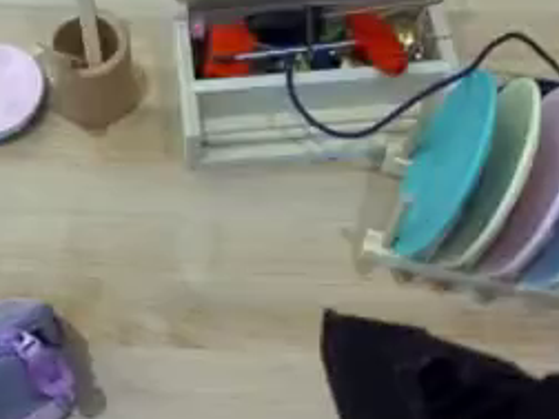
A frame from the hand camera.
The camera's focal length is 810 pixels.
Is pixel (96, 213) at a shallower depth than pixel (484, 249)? nope
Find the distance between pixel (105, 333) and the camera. From the lens, pixel (105, 333) is about 49.9 cm away.
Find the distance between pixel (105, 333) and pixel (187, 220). Measured point to point, pixel (105, 333) and pixel (187, 220) are 9.6 cm apart.
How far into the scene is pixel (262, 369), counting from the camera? Pixel (262, 369) lies at roughly 49.9 cm from the camera.
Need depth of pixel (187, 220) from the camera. The camera is separated from pixel (187, 220) by 54.4 cm.
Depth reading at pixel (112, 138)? By my estimate, pixel (112, 138) is 57.0 cm from the camera.
